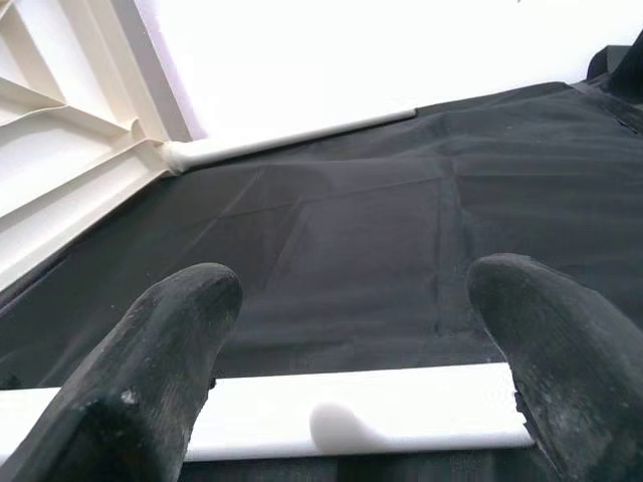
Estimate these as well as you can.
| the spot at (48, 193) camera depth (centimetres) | 43.1 |
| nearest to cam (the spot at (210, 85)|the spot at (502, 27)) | spot at (502, 27) |
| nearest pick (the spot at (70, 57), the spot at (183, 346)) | spot at (183, 346) |
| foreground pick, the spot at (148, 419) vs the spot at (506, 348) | spot at (148, 419) |
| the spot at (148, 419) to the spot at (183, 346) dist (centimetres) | 1.3 |
